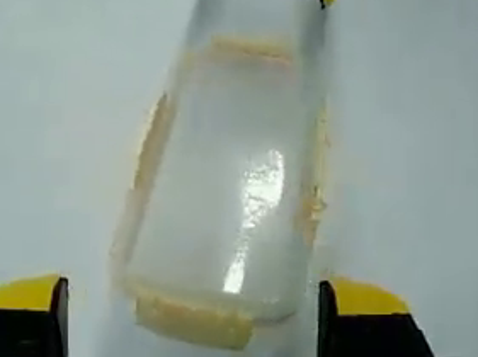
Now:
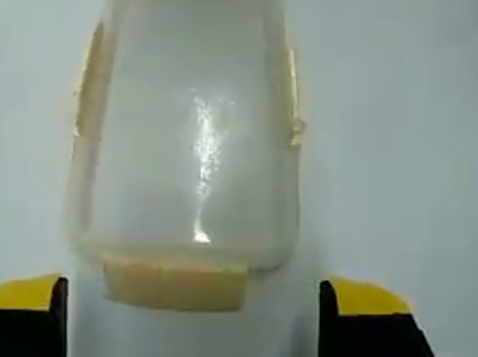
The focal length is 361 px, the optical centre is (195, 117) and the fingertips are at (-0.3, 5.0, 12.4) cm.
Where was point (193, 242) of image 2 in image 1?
[214, 289]
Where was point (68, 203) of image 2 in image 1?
[117, 245]
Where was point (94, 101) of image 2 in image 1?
[150, 162]
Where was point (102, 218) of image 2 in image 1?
[143, 260]
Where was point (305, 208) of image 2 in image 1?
[313, 273]
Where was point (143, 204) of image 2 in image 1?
[178, 252]
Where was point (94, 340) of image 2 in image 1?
out of view
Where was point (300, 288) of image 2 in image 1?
[299, 338]
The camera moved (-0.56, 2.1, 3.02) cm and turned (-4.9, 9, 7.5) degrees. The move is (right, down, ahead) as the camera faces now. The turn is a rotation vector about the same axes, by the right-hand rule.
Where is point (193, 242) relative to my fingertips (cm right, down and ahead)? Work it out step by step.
In image 1: (214, 289)
Lens distortion: too large to triangulate
Depth by eye ≈ 16.0 cm
Right of the camera ≈ -0.1 cm
Down from the camera ≈ 5.8 cm
Offset = (right, down, depth) − fingertips = (-0.1, 5.8, 16.0) − (-0.3, 5.0, 12.4) = (0.2, 0.8, 3.6) cm
Would closing now pinch that exact spot? no
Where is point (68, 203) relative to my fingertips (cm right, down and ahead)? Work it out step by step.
In image 1: (117, 245)
Lens distortion: too large to triangulate
Depth by eye ≈ 17.0 cm
Right of the camera ≈ -6.4 cm
Down from the camera ≈ 4.3 cm
Offset = (right, down, depth) − fingertips = (-6.4, 4.3, 17.0) − (-0.3, 5.0, 12.4) = (-6.1, -0.7, 4.6) cm
Would closing now pinch that exact spot? no
